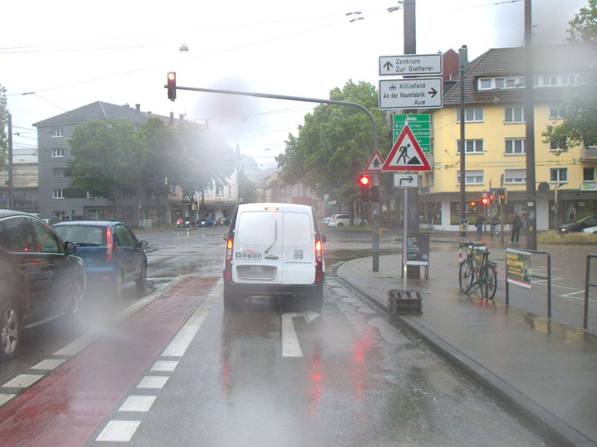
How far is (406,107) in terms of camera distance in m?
19.1

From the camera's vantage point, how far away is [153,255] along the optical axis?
42.4 feet

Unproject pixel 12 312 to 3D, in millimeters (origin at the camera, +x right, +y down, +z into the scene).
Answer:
(-3066, 910, 7278)

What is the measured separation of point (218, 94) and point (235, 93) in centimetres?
56

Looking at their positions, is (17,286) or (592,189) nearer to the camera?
(17,286)

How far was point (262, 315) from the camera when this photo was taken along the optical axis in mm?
11193

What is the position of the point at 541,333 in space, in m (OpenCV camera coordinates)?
(3.18, 1.38, 9.09)

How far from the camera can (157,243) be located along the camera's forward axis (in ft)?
42.5

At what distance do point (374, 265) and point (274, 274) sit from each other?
166cm

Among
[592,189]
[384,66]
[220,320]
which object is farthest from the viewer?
[592,189]

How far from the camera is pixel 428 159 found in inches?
445

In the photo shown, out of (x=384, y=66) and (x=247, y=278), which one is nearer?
(x=247, y=278)

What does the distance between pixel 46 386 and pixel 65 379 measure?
0.87 ft

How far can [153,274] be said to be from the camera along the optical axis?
12.9 meters

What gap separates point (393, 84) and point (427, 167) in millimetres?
8309

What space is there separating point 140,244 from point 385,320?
6.40 meters

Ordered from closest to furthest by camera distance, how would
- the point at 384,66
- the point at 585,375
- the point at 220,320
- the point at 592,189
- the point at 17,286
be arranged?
the point at 585,375
the point at 17,286
the point at 220,320
the point at 384,66
the point at 592,189

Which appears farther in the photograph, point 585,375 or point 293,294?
point 293,294

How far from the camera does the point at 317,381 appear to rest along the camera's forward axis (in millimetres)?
11245

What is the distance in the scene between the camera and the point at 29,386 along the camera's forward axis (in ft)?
20.9

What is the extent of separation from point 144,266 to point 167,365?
8.11m

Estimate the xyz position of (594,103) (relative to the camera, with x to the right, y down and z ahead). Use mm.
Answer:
(17146, -6650, 40277)

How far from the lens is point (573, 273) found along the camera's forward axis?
23.1 meters
